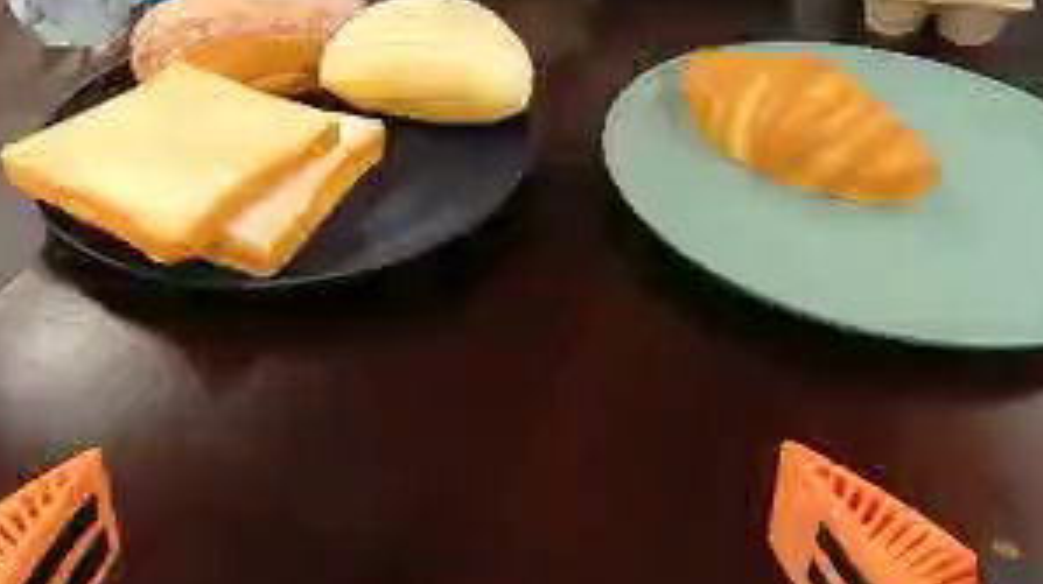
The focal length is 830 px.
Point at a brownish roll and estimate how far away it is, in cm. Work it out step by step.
Location: (243, 33)
Edges: (139, 21), (331, 36)
Span in pixels = sqrt((331 - 139)^2 + (36 - 21)^2) = 193 px
Physical span: about 10.4 cm
Distance = focal length * physical span / span in pixels = 830 * 10.4 / 193 = 44.7 cm
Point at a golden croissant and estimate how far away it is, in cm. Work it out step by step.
Location: (813, 127)
Edges: (680, 92), (931, 155)
Span in pixels = sqrt((931 - 680)^2 + (155 - 92)^2) = 259 px
Physical span: about 12.9 cm
Distance = focal length * physical span / span in pixels = 830 * 12.9 / 259 = 41.3 cm
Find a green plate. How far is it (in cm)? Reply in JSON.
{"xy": [1006, 264], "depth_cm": 36.6}
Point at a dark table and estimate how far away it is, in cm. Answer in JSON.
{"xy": [446, 449], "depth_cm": 29.8}
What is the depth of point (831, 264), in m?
0.36
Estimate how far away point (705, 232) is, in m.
0.38
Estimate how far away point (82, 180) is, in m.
0.36
